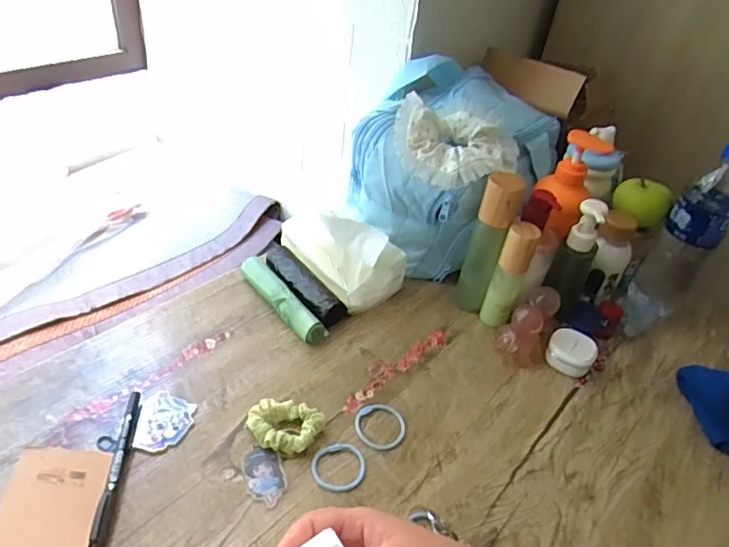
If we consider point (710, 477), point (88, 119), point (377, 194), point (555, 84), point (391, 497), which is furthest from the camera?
point (88, 119)

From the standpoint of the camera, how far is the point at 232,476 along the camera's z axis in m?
0.471

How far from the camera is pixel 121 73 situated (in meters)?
1.168

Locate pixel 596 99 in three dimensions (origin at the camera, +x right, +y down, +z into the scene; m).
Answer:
(0.329, -0.247, 0.763)

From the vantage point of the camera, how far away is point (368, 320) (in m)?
0.641

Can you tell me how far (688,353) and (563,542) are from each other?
0.337 metres

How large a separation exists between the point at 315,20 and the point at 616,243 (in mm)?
551

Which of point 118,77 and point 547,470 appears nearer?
point 547,470

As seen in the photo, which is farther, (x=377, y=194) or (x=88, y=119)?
(x=88, y=119)

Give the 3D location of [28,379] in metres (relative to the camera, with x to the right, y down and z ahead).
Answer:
(-0.328, 0.104, 0.524)

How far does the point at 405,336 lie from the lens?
62.7cm

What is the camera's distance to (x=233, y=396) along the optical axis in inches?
21.08

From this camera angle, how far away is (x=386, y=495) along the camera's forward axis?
47.3 centimetres

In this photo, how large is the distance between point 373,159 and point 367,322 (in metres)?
0.195

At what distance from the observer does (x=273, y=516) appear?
449 millimetres

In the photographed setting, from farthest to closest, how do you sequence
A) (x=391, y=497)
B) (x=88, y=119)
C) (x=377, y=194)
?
(x=88, y=119) → (x=377, y=194) → (x=391, y=497)

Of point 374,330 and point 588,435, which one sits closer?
point 588,435

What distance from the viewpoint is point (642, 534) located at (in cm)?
47.6

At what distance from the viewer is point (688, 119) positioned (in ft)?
2.808

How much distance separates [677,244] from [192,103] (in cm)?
105.2

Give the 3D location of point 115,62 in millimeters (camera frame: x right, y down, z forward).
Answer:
(-531, -450, 1148)

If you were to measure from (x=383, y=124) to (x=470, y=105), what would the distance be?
4.73 inches

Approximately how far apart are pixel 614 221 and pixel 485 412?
0.962 feet
